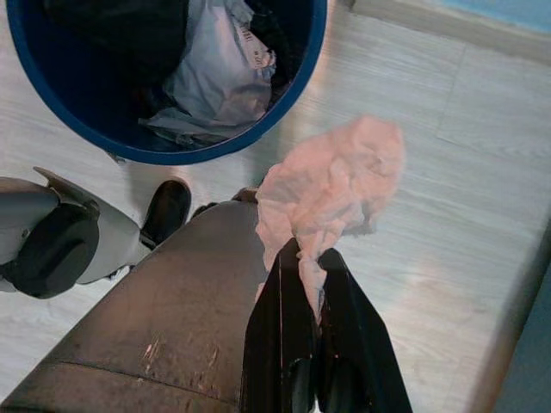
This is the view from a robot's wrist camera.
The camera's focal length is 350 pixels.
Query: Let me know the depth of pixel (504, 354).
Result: Approximately 24.9 inches.
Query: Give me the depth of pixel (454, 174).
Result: Approximately 24.1 inches.
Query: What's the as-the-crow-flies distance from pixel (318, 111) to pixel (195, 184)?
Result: Approximately 10.0 inches.
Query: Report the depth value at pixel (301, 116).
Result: Approximately 23.9 inches.
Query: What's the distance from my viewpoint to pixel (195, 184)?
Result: Approximately 24.7 inches.
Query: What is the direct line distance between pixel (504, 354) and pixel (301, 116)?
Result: Approximately 22.3 inches.
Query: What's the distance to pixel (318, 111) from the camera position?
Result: Approximately 23.9 inches.
